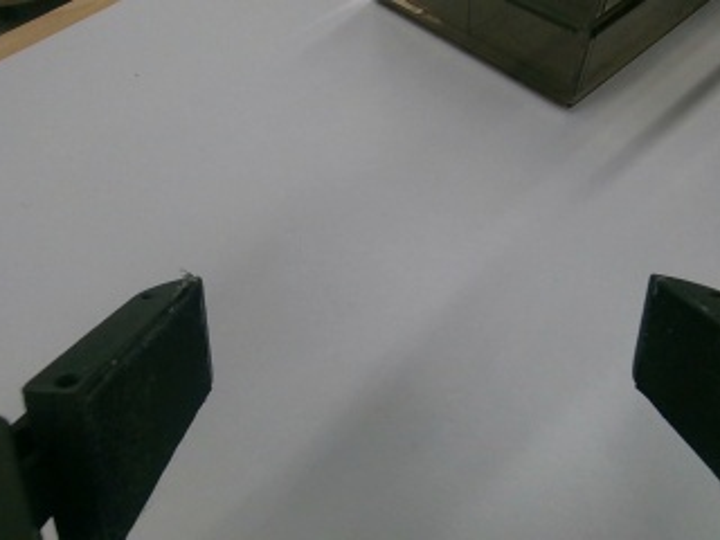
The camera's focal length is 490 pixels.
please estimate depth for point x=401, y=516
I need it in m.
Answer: About 0.138 m.
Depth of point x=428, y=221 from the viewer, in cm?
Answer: I'd estimate 18.9 cm.
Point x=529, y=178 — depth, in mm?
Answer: 193 mm.
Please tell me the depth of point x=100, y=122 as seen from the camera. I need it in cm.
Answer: It's roughly 24.8 cm from the lens.
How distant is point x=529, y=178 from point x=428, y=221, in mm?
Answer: Estimated: 45 mm.
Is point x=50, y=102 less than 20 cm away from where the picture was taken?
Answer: nope
